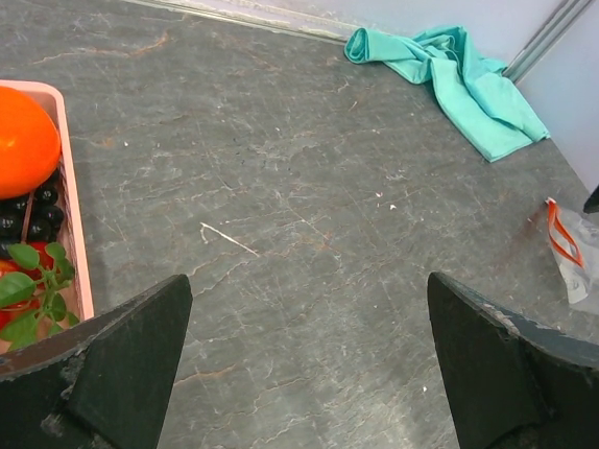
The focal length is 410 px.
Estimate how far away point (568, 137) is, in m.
0.853
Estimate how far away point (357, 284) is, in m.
0.453
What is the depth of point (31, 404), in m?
0.065
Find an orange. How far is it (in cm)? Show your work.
Pixel: (16, 135)
Edges: (16, 90), (16, 195)
Apparent size = 195 − 90 = 105 px
Real size ≈ 7.7 cm
Distance = focal length × real size ÷ apparent size = 410 × 7.7 ÷ 105 = 30.1 cm
